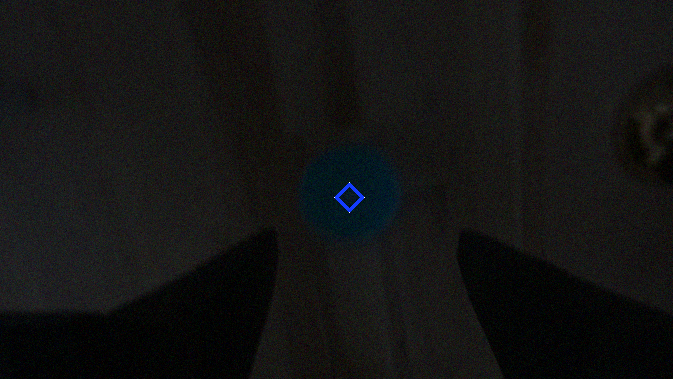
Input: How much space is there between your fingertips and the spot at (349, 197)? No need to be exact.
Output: 6 centimetres
